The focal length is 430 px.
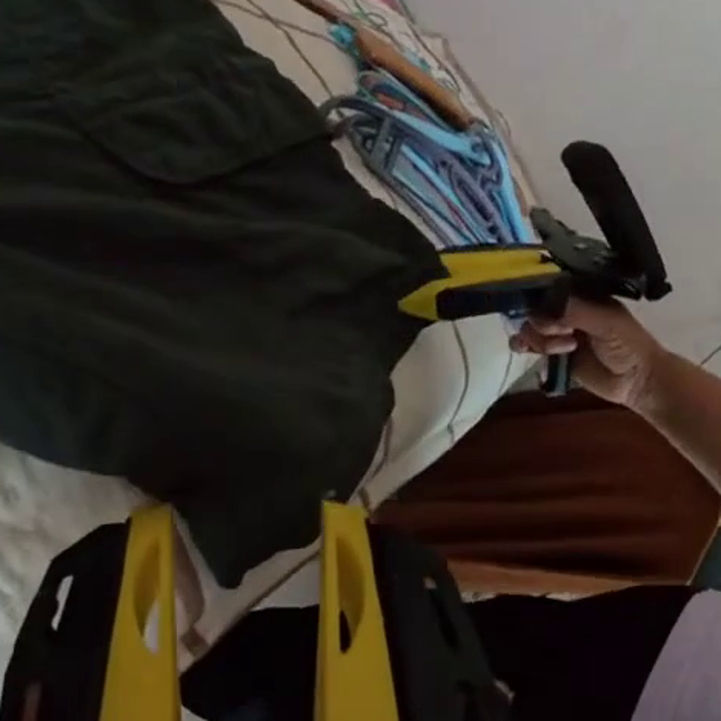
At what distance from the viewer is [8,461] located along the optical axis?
143 millimetres

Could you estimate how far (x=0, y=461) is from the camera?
0.14 metres

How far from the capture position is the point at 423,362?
434 millimetres

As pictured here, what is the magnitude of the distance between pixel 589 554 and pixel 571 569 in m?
0.04

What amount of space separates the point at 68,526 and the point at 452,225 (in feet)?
1.95

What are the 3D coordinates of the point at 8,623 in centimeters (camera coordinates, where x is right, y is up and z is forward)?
(-14.7, -10.3, 11.5)

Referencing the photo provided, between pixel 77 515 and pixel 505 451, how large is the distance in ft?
3.46

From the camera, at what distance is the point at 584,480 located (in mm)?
886

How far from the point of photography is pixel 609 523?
76.5cm

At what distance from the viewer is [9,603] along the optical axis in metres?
0.12

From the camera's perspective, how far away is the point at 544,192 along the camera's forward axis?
5.119ft

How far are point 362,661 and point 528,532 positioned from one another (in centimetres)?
89.7

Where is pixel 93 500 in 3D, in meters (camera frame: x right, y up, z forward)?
(-0.124, -0.060, 0.167)

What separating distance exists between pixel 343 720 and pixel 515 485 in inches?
40.13

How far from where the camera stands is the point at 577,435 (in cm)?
98.6

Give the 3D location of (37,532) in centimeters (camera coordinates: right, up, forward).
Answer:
(-14.0, -6.8, 14.1)

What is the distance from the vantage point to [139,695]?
5.0cm
